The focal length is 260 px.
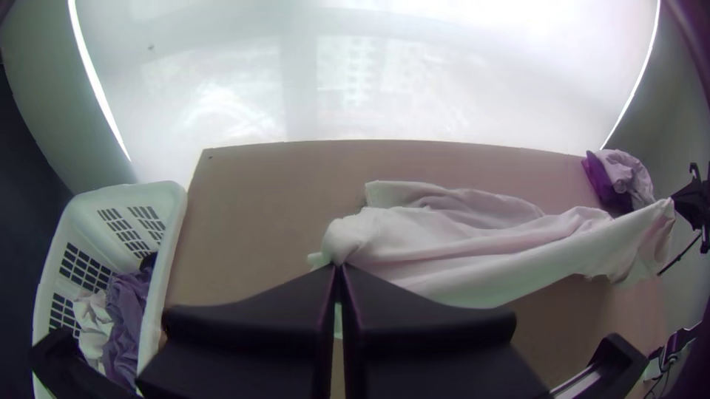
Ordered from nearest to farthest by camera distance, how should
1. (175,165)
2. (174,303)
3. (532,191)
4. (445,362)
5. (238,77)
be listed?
(445,362) → (174,303) → (532,191) → (238,77) → (175,165)

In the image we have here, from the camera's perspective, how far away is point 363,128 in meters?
0.668

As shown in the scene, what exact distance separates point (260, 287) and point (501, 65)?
30.60 inches

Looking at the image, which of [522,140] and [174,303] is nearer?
[174,303]

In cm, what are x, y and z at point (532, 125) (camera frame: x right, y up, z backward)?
(67.6, 27.3, -66.3)

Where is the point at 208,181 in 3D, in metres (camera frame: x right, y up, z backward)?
(-0.209, 0.038, -0.378)

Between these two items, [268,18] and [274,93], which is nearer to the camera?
[268,18]

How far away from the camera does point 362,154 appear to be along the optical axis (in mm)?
421

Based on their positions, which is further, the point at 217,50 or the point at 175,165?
the point at 175,165

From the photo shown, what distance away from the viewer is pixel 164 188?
346 mm

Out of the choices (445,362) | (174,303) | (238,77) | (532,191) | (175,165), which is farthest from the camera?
(175,165)

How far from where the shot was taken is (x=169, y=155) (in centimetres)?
63.3

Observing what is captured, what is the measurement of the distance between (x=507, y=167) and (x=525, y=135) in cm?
44.3

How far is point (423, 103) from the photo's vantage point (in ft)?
2.028

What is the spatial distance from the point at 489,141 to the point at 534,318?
0.632 metres

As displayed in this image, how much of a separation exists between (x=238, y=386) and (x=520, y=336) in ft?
1.186

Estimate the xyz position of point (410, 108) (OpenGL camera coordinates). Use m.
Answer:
(0.197, 0.256, -0.629)

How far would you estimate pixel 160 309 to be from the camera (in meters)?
0.239

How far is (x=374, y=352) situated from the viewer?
1.51 inches

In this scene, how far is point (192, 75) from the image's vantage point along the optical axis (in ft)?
1.535

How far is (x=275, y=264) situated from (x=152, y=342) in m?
0.191

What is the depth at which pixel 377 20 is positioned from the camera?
0.441 metres

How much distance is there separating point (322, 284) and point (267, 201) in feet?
0.981
